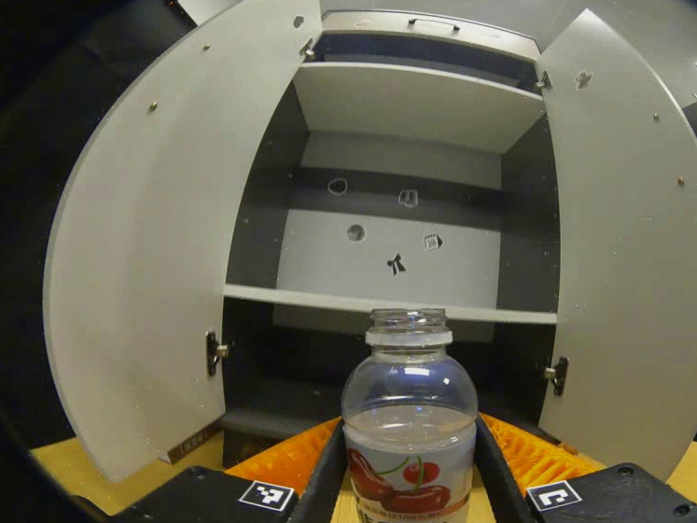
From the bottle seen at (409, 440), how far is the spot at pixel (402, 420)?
0.009 metres.

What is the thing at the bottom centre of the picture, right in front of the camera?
A clear plastic bottle

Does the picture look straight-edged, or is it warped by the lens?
Warped, with a fisheye look

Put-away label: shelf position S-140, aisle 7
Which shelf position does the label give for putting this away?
The label gives shelf position S-140.

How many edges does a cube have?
A cube has 12 edges.

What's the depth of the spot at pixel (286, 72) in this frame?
0.376 metres.

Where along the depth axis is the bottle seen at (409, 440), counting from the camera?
0.084 metres.

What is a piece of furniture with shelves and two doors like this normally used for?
Storing things

